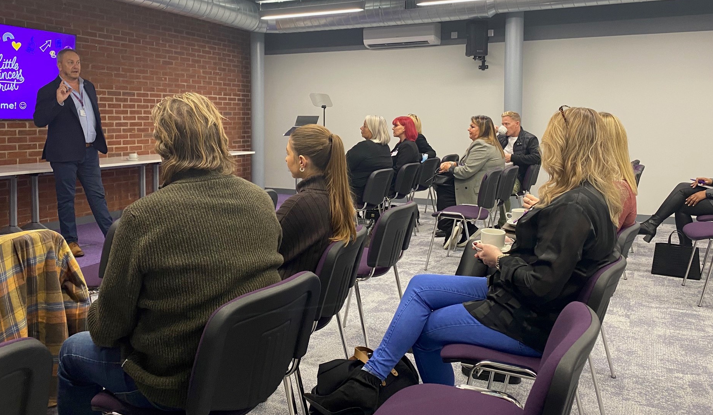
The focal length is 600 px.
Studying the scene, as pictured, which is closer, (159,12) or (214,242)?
(214,242)

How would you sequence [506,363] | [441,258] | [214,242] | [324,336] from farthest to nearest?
[441,258], [324,336], [506,363], [214,242]

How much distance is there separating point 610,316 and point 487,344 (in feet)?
6.90

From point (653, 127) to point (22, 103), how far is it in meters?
6.96

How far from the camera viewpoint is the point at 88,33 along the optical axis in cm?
659

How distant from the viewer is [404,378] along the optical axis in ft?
7.24

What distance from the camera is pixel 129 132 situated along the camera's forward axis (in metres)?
7.28

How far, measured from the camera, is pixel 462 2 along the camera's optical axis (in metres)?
7.17

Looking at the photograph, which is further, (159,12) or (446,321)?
(159,12)

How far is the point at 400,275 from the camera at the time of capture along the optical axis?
183 inches

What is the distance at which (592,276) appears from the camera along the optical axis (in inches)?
76.2

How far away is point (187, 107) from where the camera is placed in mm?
1655

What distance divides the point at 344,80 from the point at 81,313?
287 inches

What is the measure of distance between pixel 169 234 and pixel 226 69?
7.77m

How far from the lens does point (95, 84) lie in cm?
677

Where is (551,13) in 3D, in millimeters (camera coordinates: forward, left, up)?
(7519, -2434, 2412)

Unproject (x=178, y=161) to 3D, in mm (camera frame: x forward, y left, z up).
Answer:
(1616, 480, 124)

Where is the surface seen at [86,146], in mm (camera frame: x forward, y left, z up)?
(5119, 2302, 521)

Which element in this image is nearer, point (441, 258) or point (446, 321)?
point (446, 321)

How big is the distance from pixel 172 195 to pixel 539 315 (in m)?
1.21

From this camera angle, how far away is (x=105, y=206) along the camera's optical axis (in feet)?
17.5

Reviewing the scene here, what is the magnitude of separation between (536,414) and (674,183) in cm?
710

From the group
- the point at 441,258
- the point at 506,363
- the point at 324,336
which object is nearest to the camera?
the point at 506,363
